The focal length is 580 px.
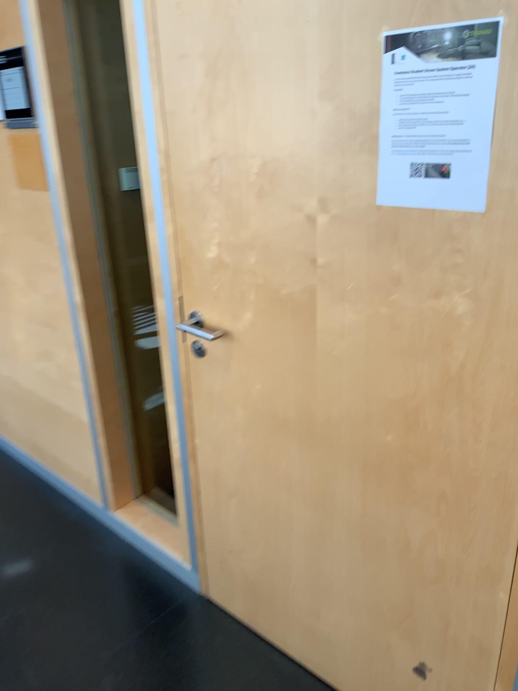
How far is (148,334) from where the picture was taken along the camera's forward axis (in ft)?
7.63

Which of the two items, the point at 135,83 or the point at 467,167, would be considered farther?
the point at 135,83

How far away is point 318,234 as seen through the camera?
124cm

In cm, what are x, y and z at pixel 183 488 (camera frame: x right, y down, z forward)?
(-25, 50, 190)

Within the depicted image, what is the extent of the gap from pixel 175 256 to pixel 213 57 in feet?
1.72

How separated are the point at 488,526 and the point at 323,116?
0.88 metres

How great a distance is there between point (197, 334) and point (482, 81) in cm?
99

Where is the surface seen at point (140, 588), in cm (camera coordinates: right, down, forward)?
(-42, 90, 207)

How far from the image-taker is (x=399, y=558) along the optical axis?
136cm

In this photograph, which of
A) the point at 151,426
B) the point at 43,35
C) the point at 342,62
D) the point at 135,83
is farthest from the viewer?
the point at 151,426

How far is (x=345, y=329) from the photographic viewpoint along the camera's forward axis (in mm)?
1266

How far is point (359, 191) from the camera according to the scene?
3.70 ft

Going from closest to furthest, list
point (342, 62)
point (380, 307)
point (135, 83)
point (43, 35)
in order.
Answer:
point (342, 62) → point (380, 307) → point (135, 83) → point (43, 35)

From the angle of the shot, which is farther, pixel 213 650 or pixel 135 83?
pixel 213 650

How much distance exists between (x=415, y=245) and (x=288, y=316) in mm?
385

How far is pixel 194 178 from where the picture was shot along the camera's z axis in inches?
57.3

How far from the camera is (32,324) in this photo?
8.27 feet

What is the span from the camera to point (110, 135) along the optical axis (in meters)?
1.94

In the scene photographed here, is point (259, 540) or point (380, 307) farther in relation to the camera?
point (259, 540)

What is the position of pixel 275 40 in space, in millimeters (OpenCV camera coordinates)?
(34, -591, 1146)

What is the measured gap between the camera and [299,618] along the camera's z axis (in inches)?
67.0

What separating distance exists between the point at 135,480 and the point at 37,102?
4.90 ft

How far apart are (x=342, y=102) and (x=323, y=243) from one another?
0.93 feet
